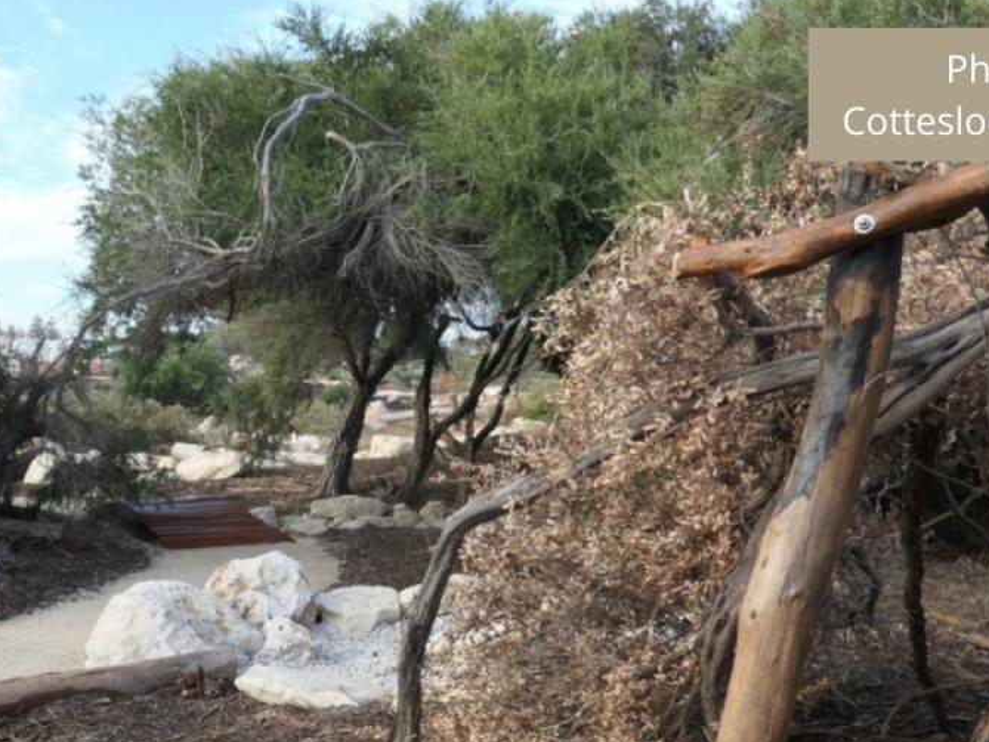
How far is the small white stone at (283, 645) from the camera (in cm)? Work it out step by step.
Edges: (256, 652), (319, 652)
Real size ≈ 34.0 cm
Apparent size = 319 - 256 = 63 px
Focal length ≈ 1350 px
Distance = focal length * real size / apparent size = 1350 * 34.0 / 63 = 728.6 cm
